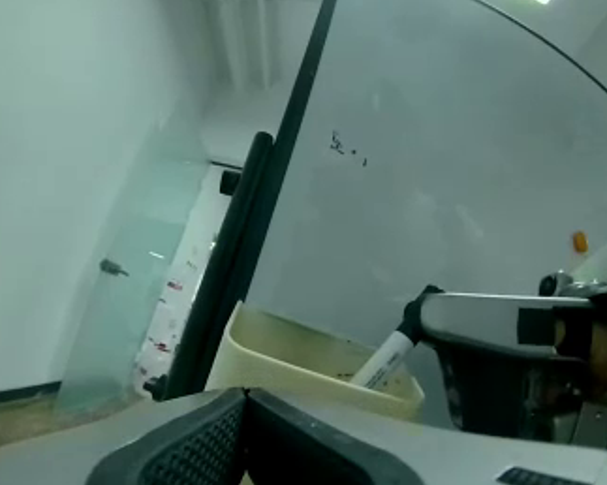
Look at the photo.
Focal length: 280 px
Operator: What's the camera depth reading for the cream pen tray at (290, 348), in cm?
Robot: ~18.1 centimetres
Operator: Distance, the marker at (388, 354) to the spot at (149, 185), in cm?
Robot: ~223.0 centimetres
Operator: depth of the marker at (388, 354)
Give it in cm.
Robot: ~16.1 centimetres
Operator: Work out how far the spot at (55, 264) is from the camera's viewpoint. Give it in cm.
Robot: ~126.9 centimetres
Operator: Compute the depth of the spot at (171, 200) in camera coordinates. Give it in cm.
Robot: ~227.2 centimetres
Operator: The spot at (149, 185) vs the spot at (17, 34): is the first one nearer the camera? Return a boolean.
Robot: false
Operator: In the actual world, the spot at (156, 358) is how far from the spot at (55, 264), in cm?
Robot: ~118.5 centimetres
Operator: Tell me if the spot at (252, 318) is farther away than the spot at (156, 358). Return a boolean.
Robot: false
